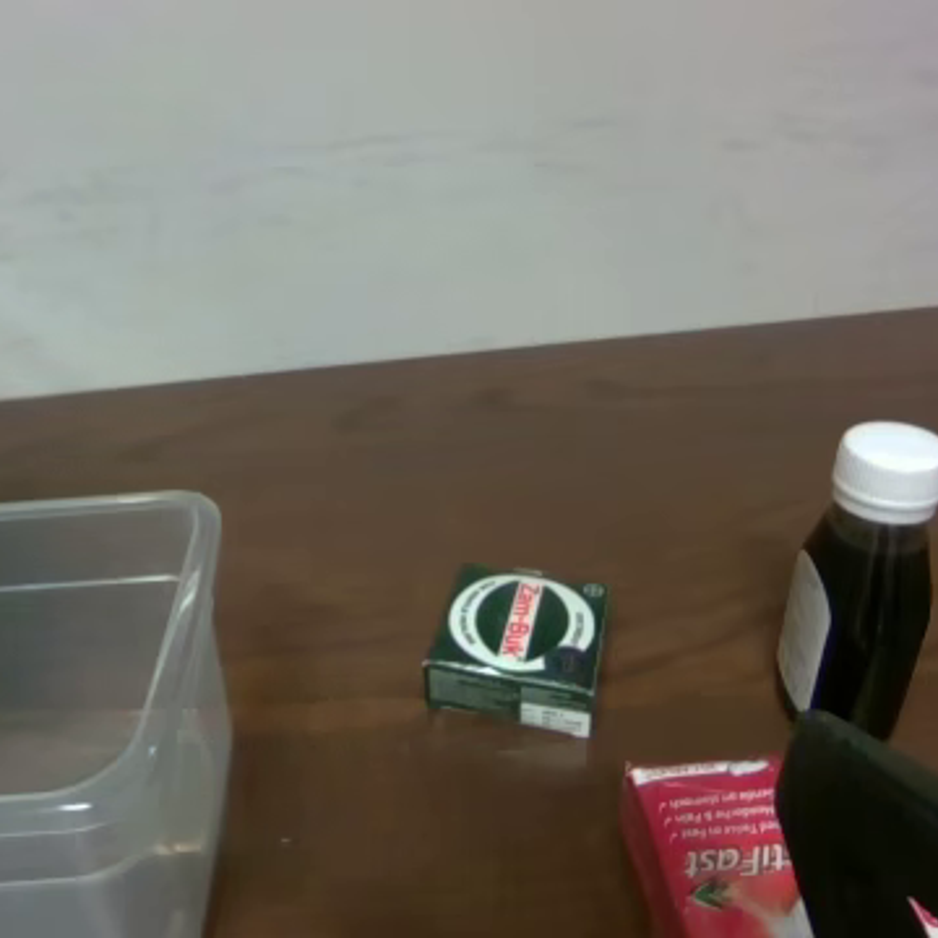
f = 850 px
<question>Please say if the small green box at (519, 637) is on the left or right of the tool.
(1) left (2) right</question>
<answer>2</answer>
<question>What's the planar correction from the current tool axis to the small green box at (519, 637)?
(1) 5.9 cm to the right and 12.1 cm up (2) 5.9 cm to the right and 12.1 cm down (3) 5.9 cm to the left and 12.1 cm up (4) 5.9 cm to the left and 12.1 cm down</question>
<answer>2</answer>
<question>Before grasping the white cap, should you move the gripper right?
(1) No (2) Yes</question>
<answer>2</answer>
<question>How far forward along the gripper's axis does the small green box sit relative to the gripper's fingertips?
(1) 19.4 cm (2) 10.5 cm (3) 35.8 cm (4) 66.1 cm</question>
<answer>1</answer>
